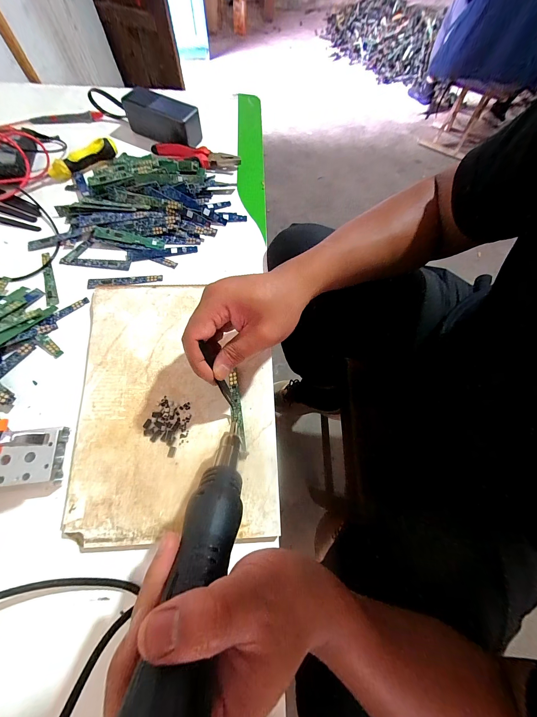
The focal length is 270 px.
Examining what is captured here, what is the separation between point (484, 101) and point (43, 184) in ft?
7.010

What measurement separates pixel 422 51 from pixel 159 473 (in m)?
2.913

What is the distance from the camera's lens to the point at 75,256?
384 mm

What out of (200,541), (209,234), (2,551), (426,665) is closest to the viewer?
(200,541)

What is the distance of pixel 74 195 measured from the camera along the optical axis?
16.93 inches

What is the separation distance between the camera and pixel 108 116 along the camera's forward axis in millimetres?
511

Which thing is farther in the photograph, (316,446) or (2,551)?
(316,446)

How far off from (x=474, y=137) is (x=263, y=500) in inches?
90.03

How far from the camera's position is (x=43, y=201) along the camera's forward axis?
41.9 cm

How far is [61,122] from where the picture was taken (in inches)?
19.32

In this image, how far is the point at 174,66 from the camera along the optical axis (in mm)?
1304

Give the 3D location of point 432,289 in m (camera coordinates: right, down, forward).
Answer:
(0.272, -0.114, 0.442)

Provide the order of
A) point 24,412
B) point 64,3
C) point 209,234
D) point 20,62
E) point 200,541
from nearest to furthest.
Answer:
1. point 200,541
2. point 24,412
3. point 209,234
4. point 20,62
5. point 64,3

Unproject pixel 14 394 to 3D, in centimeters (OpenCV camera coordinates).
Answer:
(-29.3, 4.1, 30.6)

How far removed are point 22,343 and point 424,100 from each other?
2435 millimetres

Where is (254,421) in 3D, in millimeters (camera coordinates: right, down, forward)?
(-16, 71, 301)

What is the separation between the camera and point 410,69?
1811 mm

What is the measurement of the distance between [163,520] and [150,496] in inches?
1.05

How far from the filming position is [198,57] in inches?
71.52

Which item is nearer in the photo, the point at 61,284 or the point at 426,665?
the point at 426,665

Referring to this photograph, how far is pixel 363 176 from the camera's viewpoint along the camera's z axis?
1511 mm

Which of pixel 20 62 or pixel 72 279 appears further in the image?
pixel 20 62
